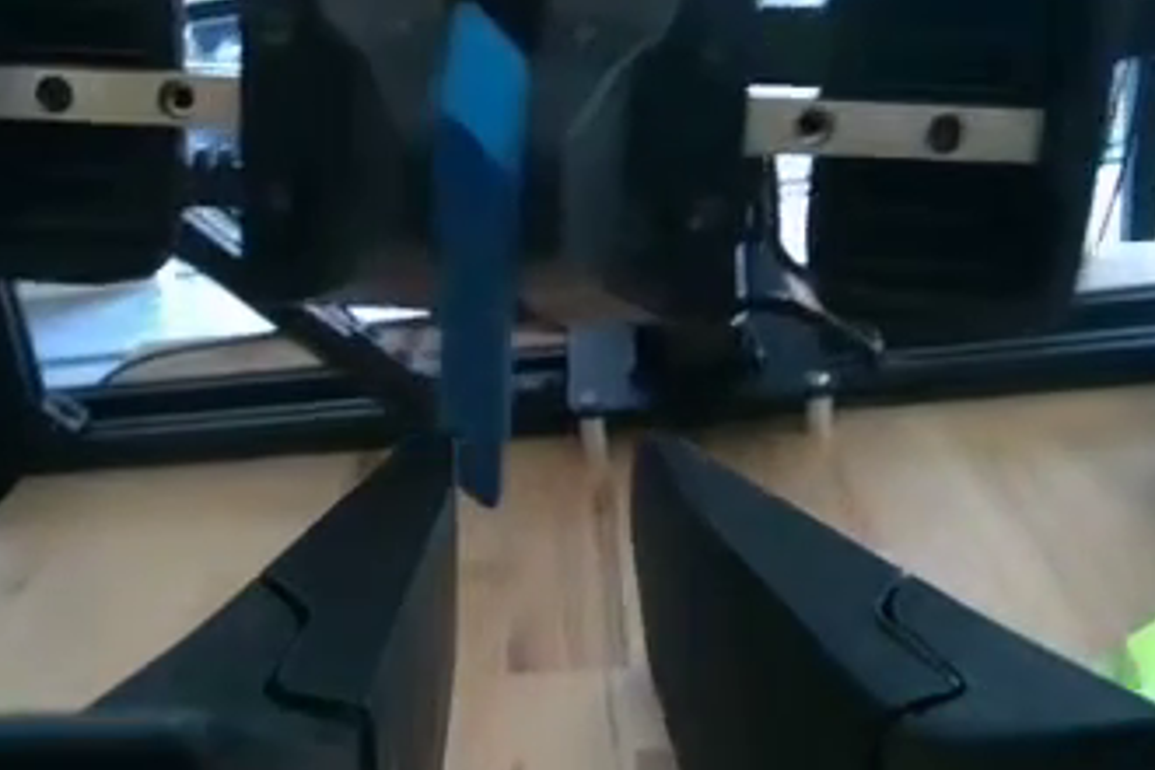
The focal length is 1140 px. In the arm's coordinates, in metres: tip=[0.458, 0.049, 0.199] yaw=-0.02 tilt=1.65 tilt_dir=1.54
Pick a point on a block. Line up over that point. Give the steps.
Block: pixel (481, 180)
Going straight down, the gripper lands: below the image
Offset right in the image ≈ -0.004 m
Offset up in the image ≈ 0.023 m
Image right, in the arm's axes = (cos(yaw), sin(yaw)) = (cos(-0.02), sin(-0.02)) = (1.000, -0.020)
Image up, in the arm's axes = (-sin(yaw), cos(yaw)) = (0.020, 1.000)
Move = offset right * image right + offset up * image up = -0.004 * (1.000, -0.020) + 0.023 * (0.020, 1.000) = (-0.004, 0.023) m
Target = tip + move = (0.458, 0.049) + (-0.004, 0.023) = (0.454, 0.072) m
Distance to move = sqrt((-0.004)^2 + 0.023^2) = 0.023 m
Lined up before the move (within 0.02 m)? 0.023 >= 0.02, so no
